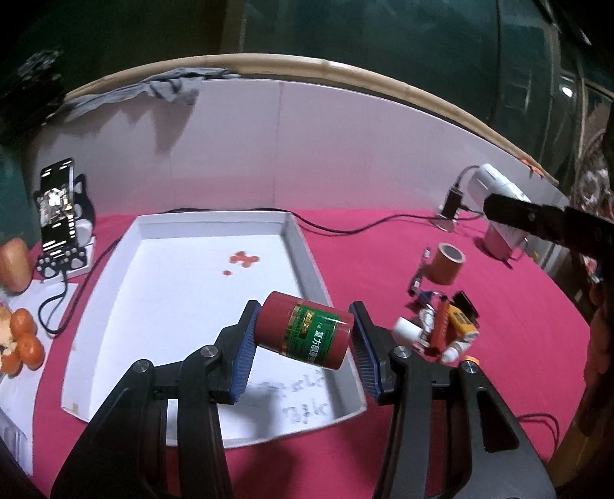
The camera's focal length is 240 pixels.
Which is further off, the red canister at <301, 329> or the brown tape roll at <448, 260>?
brown tape roll
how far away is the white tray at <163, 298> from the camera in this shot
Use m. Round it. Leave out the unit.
0.24
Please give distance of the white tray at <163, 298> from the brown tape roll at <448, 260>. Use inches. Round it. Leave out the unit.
15
